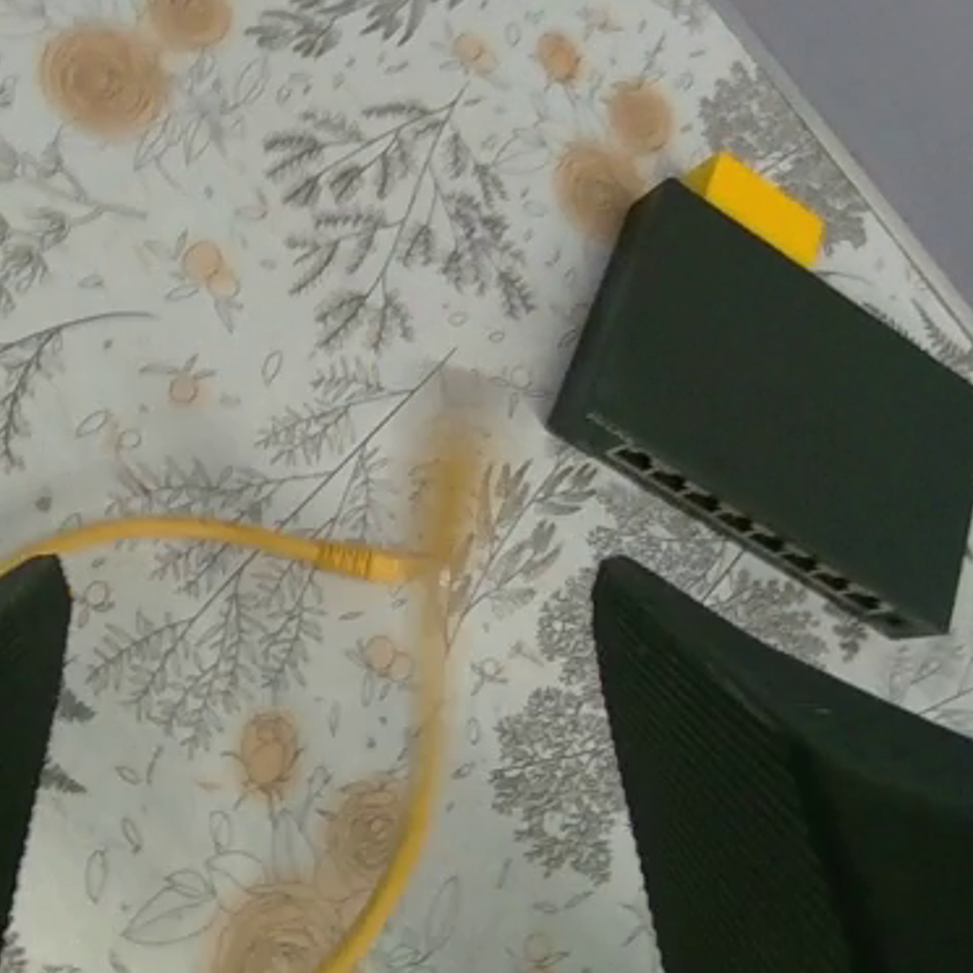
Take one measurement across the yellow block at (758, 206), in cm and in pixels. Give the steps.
True size: about 5.4 cm
Edge pixels: (702, 166), (817, 248)
Apparent size = sqrt((817 - 702)^2 + (248 - 166)^2) = 141 px
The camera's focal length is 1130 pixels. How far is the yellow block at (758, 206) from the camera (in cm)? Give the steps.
Distance from the camera = focal length * true size / apparent size = 1130 * 5.4 / 141 = 43.3 cm
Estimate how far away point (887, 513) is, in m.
0.393
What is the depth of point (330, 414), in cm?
35.1
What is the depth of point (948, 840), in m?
0.064
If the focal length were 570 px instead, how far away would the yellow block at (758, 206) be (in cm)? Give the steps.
Distance from the camera = focal length * true size / apparent size = 570 * 5.4 / 141 = 21.8 cm
